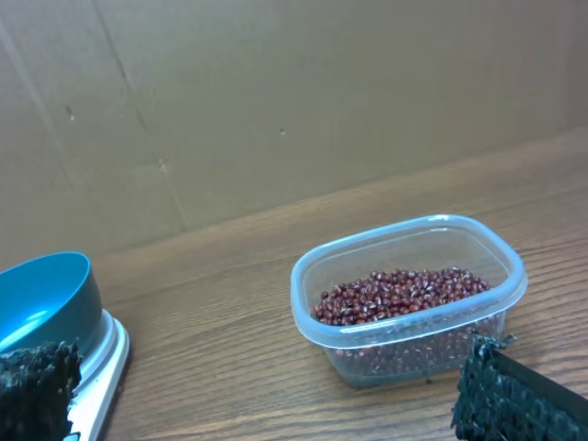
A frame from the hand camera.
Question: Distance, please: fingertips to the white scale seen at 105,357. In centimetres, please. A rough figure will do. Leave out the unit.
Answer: 33

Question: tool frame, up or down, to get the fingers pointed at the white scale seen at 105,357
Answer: down

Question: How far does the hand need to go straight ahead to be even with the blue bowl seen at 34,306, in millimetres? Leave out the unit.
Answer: 276

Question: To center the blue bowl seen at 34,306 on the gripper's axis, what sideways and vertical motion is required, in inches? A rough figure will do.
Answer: 10 left / 8 down

